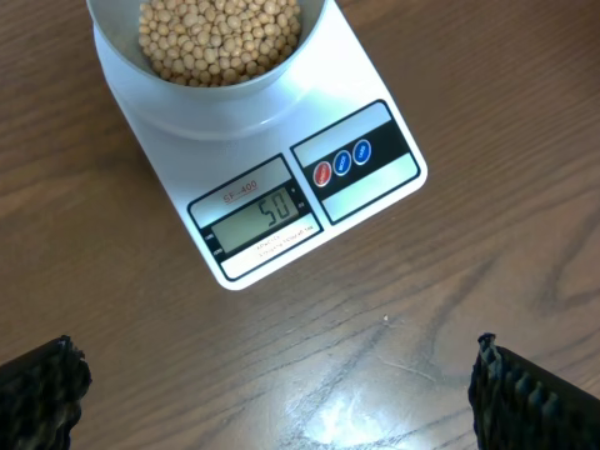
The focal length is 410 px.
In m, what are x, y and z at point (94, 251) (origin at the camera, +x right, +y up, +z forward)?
(-0.134, -0.017, 0.258)

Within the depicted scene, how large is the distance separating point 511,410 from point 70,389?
9.6 cm

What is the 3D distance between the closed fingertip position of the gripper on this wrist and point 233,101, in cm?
16.5

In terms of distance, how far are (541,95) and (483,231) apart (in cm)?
10.6

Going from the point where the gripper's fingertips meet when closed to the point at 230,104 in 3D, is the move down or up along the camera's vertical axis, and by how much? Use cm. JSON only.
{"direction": "up", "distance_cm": 10.1}

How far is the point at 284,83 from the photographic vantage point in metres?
0.233

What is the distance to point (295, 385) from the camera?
261mm

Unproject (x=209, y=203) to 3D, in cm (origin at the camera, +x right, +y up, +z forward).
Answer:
(-5.5, 1.3, 24.5)

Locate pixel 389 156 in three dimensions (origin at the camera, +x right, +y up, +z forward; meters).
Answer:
(0.056, 0.043, 0.258)

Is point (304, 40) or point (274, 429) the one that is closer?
point (304, 40)

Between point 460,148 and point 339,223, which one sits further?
point 460,148

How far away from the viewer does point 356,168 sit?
256mm

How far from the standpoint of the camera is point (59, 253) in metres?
0.256

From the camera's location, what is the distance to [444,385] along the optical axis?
0.877ft

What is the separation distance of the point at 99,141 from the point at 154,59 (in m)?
0.077

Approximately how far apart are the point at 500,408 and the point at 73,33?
0.316 meters

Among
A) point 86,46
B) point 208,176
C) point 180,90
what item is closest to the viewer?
point 180,90

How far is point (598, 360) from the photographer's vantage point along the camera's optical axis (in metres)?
0.276

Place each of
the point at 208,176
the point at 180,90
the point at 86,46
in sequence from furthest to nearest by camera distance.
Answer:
the point at 86,46
the point at 208,176
the point at 180,90

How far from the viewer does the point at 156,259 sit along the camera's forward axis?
26.0 centimetres

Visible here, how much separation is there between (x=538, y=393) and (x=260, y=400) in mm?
210

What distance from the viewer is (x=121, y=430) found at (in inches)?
9.86

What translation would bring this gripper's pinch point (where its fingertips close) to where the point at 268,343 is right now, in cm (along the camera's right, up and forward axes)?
(-1.6, -4.2, 16.6)

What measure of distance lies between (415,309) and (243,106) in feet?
0.552

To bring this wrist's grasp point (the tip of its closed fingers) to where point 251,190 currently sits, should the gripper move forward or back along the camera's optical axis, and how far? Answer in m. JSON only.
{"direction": "forward", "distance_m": 0.153}

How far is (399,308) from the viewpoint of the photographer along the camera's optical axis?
0.269 m
